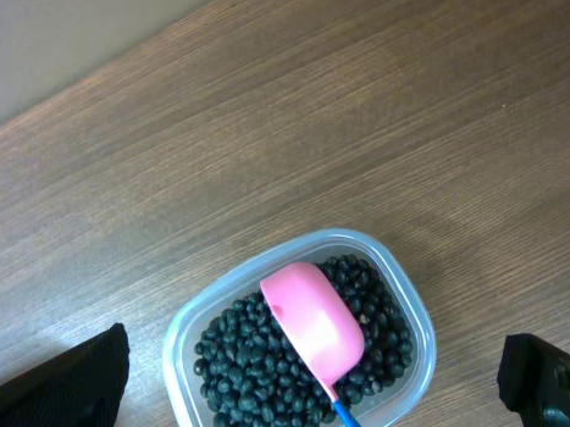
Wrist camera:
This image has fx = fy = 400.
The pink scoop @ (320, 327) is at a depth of 216 millimeters.
